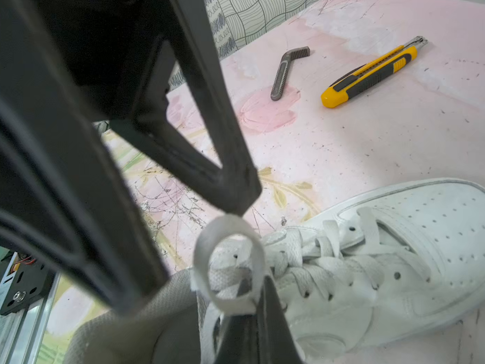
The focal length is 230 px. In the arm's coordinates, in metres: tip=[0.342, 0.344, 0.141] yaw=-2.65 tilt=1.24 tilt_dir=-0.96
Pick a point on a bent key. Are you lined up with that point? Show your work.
Bent key: at (280, 78)
Going straight down, the gripper lands at: (306, 339)
Error right in the picture ≈ 0.008 m, ignoring height (the point only appears left of the landing spot because of the viewpoint)
Error up in the picture ≈ 0.336 m
Picture right, in the arm's axes = (cos(yaw), sin(yaw)) = (cos(-2.65), sin(-2.65)) = (-0.882, -0.472)
Picture up, in the arm's axes = (-sin(yaw), cos(yaw)) = (0.472, -0.882)
Move = error right × picture right + error up × picture up = 0.008 × (-0.882, -0.472) + 0.336 × (0.472, -0.882) = (0.152, -0.300) m
Target = tip + move = (0.342, 0.344) + (0.152, -0.300) = (0.494, 0.044) m
Length of the move = √(0.152² + (-0.300)²) = 0.336 m
Lined up (within 0.02 m)? 0.336 ≥ 0.02, so no
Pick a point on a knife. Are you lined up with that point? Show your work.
Knife: at (370, 73)
Going straight down, the gripper lands at: (306, 339)
Error right in the picture ≈ 0.128 m
Error up in the picture ≈ 0.259 m
Picture right, in the arm's axes = (cos(yaw), sin(yaw)) = (cos(-2.65), sin(-2.65)) = (-0.882, -0.472)
Picture up, in the arm's axes = (-sin(yaw), cos(yaw)) = (0.472, -0.882)
Move = error right × picture right + error up × picture up = 0.128 × (-0.882, -0.472) + 0.259 × (0.472, -0.882) = (0.009, -0.289) m
Target = tip + move = (0.342, 0.344) + (0.009, -0.289) = (0.351, 0.055) m
Length of the move = √(0.009² + (-0.289)²) = 0.289 m
Lined up (within 0.02 m)? 0.289 ≥ 0.02, so no
